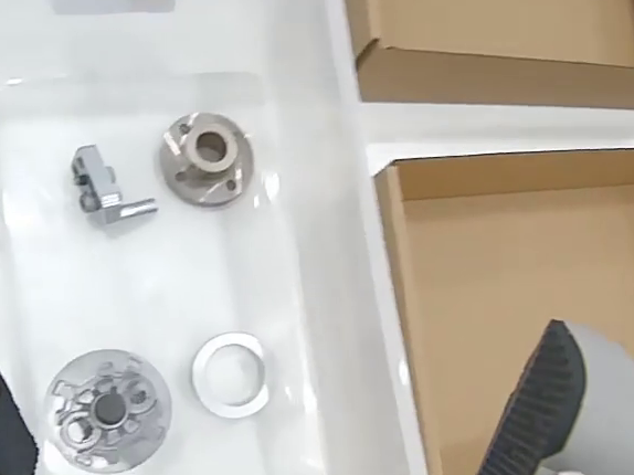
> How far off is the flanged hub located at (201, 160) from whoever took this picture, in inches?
about 11.9 inches
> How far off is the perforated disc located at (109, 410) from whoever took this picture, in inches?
about 9.8 inches
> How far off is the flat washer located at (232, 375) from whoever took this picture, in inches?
about 12.5 inches
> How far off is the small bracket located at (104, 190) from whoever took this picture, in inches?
about 11.3 inches
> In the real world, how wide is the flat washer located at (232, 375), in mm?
about 43 millimeters
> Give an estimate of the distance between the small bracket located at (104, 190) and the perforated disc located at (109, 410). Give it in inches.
about 4.7 inches
